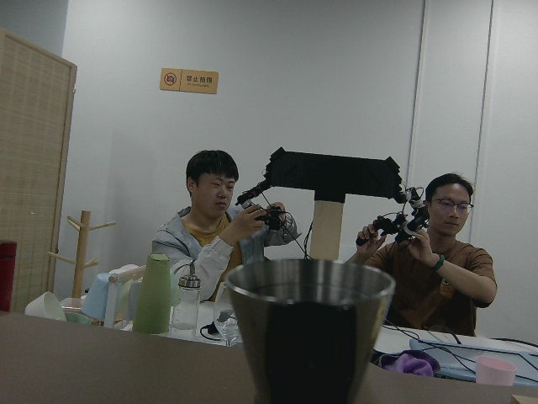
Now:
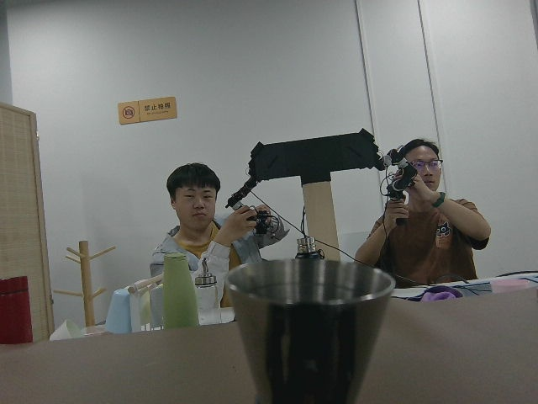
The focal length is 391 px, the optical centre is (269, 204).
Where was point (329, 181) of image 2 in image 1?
[342, 203]
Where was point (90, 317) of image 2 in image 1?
[78, 286]
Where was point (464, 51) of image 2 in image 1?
[526, 86]
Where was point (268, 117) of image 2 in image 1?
[306, 112]
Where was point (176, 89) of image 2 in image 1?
[221, 65]
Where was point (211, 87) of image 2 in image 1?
[256, 70]
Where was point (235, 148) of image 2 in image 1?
[266, 137]
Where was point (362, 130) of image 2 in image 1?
[389, 158]
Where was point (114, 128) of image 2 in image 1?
[153, 92]
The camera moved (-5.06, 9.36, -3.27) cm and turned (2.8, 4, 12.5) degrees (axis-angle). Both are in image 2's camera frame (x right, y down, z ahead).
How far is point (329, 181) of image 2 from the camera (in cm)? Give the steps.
In image 1: (342, 203)
Lens distortion: small
Corrected for the turn = (342, 203) rotated by (-2.8, -4, -12.5) degrees = (314, 209)
Parallax in y = 209 − 181 = 28 px
Pixels from centre = 209 − 204 = 5 px
Depth = (focal length × move down − pixels from centre × move ahead) ÷ parallax = (391 × 9.36 − 5 × (-3.27)) ÷ 28 = (3659.76 − (-16.35)) ÷ 28 = 3676.11 ÷ 28 = 131.3 cm
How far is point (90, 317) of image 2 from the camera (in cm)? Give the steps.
In image 1: (78, 286)
Lens distortion: small
Corrected for the turn = (78, 286) rotated by (-2.8, -4, -12.5) degrees = (66, 354)
Parallax in y = 354 − 317 = 37 px
Pixels from centre = 354 − 204 = 150 px
Depth = (focal length × move down − pixels from centre × move ahead) ÷ parallax = (391 × 9.36 − 150 × (-3.27)) ÷ 37 = (3659.76 − (-490.5)) ÷ 37 = 4150.26 ÷ 37 = 112.2 cm
